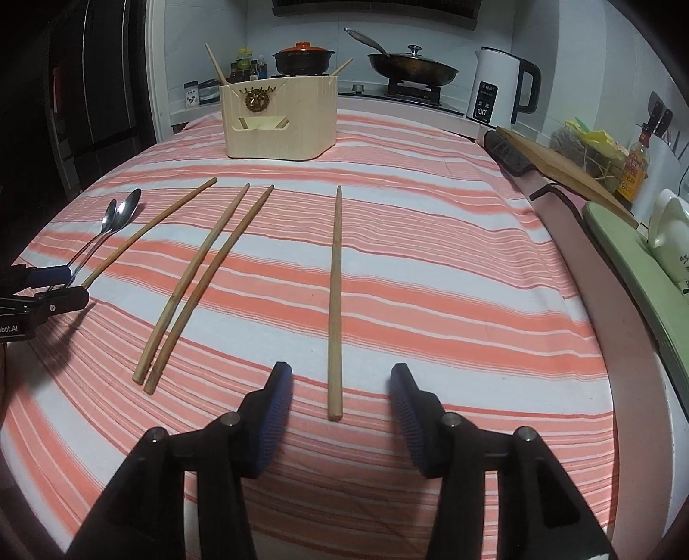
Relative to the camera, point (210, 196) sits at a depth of 25.7 cm.
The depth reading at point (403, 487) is 9.3 cm.
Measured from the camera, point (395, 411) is 11.8 cm away.
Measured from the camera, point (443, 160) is 36.5 cm away.
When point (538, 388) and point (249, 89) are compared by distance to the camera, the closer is point (538, 388).
